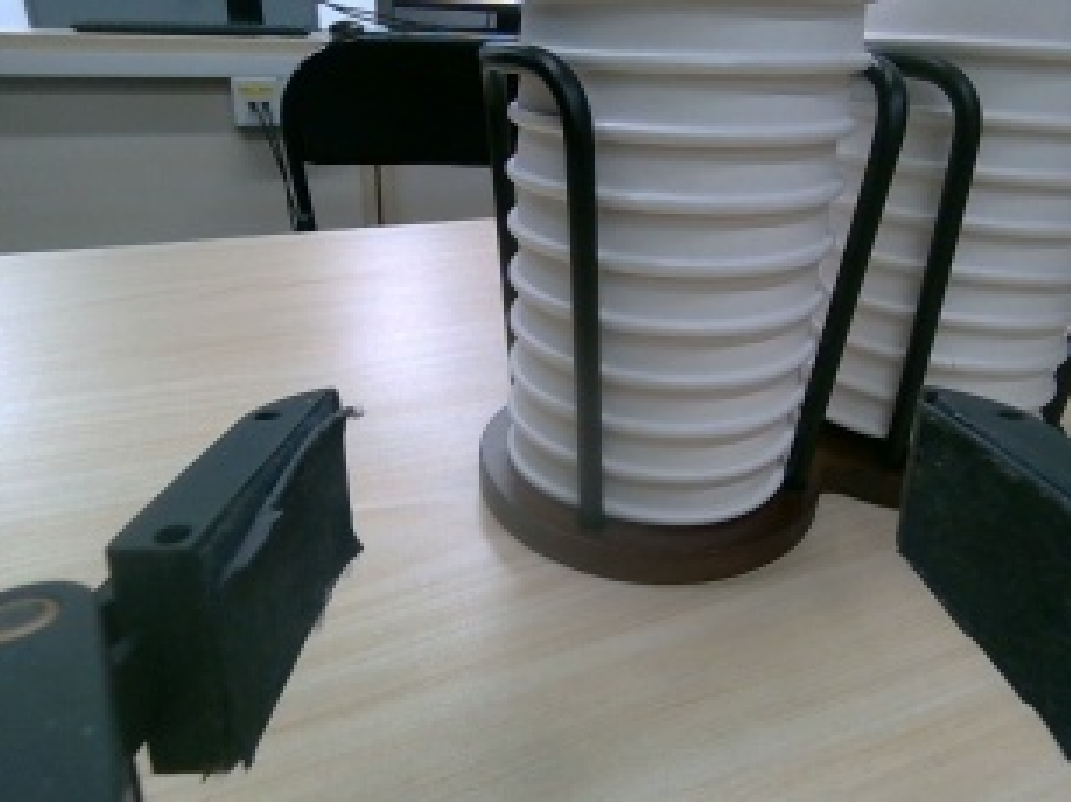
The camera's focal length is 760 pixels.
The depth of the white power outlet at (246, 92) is 1353 mm.
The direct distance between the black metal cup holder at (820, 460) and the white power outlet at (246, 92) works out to 1389 mm.
